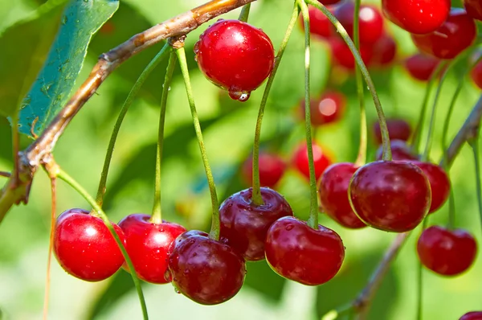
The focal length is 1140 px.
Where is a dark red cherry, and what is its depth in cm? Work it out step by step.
Location: (304, 252)
Edges: (266, 237), (341, 265)
Apparent size = sqrt((341 - 266)^2 + (265 - 237)^2) = 80 px
True size ≈ 1.9 cm
Depth = focal length * true size / apparent size = 1140 * 1.9 / 80 = 27.1 cm
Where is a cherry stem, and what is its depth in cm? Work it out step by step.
Location: (262, 108)
Edges: (254, 203), (296, 5)
Apparent size = sqrt((296 - 254)^2 + (203 - 5)^2) = 202 px
True size ≈ 5.2 cm
Depth = focal length * true size / apparent size = 1140 * 5.2 / 202 = 29.3 cm
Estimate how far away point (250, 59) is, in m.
0.274
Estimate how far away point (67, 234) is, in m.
0.287
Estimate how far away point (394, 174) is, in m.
0.277
